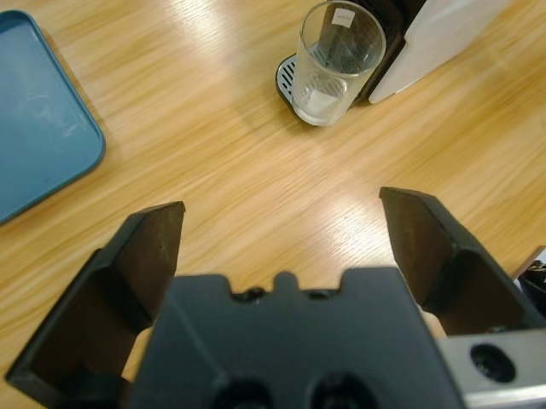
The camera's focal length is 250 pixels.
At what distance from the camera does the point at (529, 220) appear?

From where the picture was taken, the point at (529, 220) is about 32.0 centimeters away.

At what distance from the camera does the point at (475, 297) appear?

From where the picture was taken, the point at (475, 297) is about 7.1 centimeters away.

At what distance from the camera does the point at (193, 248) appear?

From where the picture was taken, the point at (193, 248) is about 27.2 centimeters away.

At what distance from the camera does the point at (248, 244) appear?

From where the picture was taken, the point at (248, 244) is about 27.9 centimeters away.

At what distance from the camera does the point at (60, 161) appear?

From where the picture was taken, the point at (60, 161) is about 26.8 centimeters away.

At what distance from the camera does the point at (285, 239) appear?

From where the picture was taken, the point at (285, 239) is about 28.4 centimeters away.

